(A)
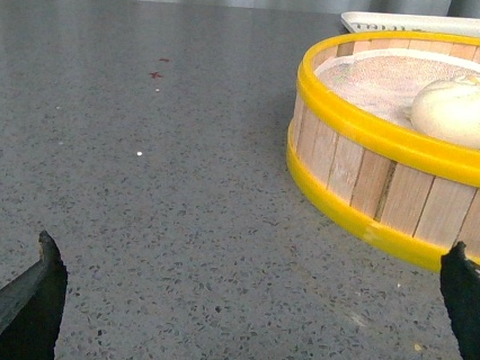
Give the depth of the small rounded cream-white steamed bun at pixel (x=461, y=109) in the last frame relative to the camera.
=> 277 mm
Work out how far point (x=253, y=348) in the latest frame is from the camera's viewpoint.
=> 187 mm
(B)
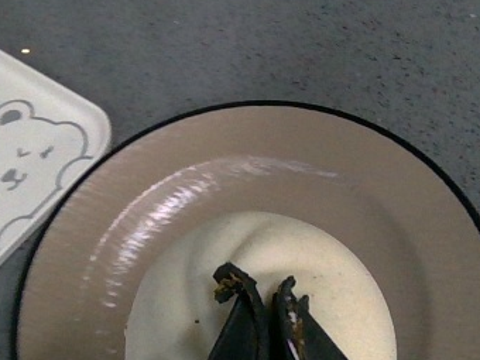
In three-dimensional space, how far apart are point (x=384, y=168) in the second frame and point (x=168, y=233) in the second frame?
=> 115 mm
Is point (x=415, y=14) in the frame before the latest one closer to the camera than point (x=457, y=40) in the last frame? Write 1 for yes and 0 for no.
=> 0
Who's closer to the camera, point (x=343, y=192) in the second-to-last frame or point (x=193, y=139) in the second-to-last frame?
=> Point (x=343, y=192) in the second-to-last frame
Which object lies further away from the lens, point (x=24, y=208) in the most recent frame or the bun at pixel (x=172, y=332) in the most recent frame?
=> Point (x=24, y=208) in the most recent frame
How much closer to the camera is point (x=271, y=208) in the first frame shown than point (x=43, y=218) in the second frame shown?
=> 66 mm
